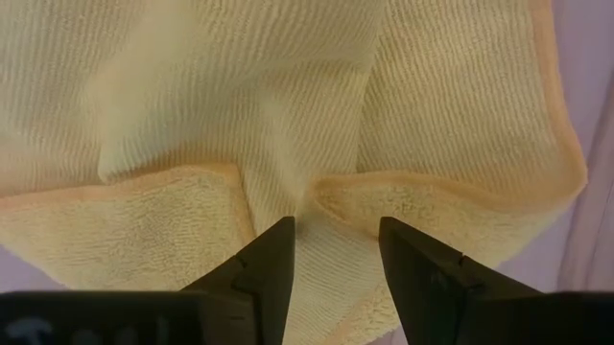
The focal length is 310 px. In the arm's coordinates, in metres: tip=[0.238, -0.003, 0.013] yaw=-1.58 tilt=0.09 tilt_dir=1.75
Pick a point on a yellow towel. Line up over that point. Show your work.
Yellow towel: at (209, 116)
Going straight down, the gripper lands at: (339, 212)
Gap right in the image ~ -0.046 m
Gap up in the image ~ 0.037 m
Image right, in the arm's axes = (cos(yaw), sin(yaw)) = (cos(-1.58), sin(-1.58)) = (-0.009, -1.000)
Image up, in the arm's axes = (-sin(yaw), cos(yaw)) = (1.000, -0.009)
Move = gap right * image right + gap up * image up = -0.046 * (-0.009, -1.000) + 0.037 * (1.000, -0.009) = (0.037, 0.046) m
New position = tip + move = (0.238, -0.003) + (0.037, 0.046) = (0.275, 0.043) m
Length of the move = sqrt(0.037**2 + 0.046**2) = 0.059 m
Lined up before moving (within 0.02 m)? 0.059 >= 0.02, so no
